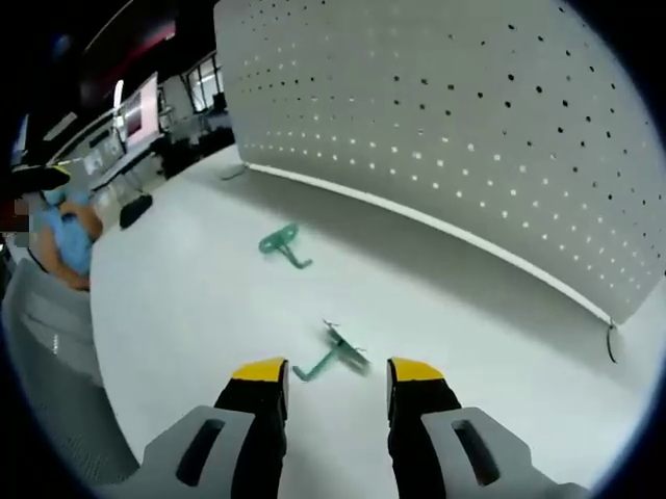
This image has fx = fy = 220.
How far from the camera would you say the white table at pixel [187, 282] is?
A. 41.7 centimeters B. 9.1 centimeters C. 19.5 centimeters

C

The white perforated mounting plate at pixel [468, 135] further away than pixel [213, 215]?
A. Yes B. No

B

Is pixel [329, 378] nearer than 18 centimeters to the camera or not?
A. No B. Yes

B

Please tell me the depth of pixel [284, 123] as seen from the camera.
A. 26.3 centimeters B. 55.0 centimeters

A

